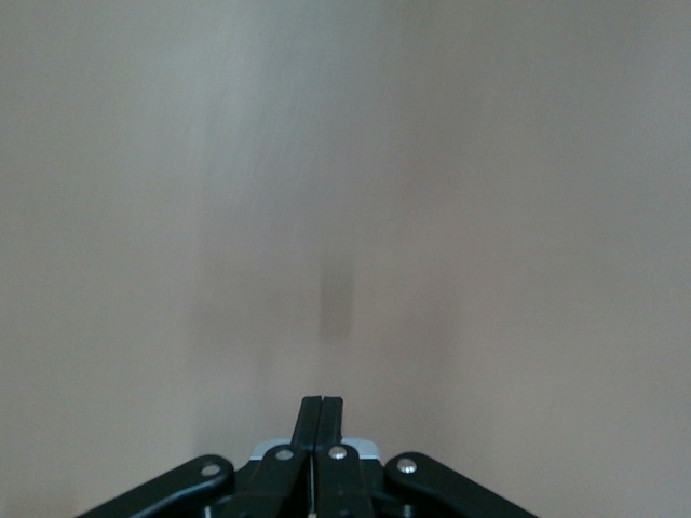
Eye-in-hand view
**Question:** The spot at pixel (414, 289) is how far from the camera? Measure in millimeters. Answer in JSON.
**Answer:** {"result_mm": 209}

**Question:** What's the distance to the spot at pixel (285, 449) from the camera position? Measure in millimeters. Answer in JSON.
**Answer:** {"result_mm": 119}

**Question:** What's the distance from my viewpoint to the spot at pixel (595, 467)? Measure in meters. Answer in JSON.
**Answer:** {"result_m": 0.230}

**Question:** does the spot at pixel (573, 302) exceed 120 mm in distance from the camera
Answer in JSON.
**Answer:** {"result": true}

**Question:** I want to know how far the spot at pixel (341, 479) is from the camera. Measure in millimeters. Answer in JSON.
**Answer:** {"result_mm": 100}

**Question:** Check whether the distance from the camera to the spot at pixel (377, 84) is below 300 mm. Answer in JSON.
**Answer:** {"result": true}

